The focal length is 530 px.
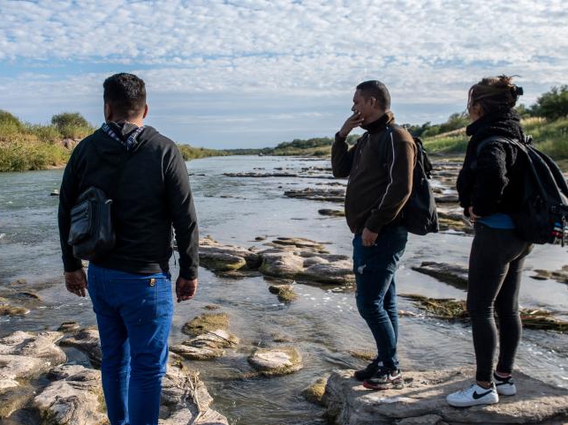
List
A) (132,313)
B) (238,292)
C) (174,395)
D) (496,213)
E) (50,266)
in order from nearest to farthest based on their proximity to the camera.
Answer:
1. (132,313)
2. (496,213)
3. (174,395)
4. (238,292)
5. (50,266)

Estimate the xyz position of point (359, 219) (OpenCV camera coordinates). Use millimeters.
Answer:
(589, 61, 4325)

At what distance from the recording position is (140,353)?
3196 millimetres

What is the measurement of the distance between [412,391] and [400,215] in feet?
4.43

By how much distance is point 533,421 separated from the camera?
3849 millimetres

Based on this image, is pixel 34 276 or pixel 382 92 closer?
pixel 382 92

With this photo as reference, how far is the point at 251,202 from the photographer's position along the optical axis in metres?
24.0

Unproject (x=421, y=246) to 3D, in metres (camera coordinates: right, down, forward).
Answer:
(3.18, 0.80, 12.83)

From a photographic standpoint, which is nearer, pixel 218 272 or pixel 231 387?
pixel 231 387

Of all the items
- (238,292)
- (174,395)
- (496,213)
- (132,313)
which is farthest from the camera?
(238,292)

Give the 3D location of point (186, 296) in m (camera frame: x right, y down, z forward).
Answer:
(-0.65, 0.57, 3.49)

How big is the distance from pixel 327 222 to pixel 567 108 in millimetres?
44334

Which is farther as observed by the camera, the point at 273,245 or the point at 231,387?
the point at 273,245

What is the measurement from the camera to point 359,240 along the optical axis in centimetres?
436

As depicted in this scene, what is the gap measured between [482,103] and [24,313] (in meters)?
6.49

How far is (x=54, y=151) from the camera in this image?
44012mm

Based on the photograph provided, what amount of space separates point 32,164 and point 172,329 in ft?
126

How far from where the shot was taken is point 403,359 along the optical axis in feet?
19.3

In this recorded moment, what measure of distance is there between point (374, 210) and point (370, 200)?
137mm

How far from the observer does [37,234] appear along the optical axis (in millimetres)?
14047

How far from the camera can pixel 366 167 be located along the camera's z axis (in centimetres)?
427

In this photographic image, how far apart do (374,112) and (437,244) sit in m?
9.30

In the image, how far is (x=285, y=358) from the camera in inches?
227
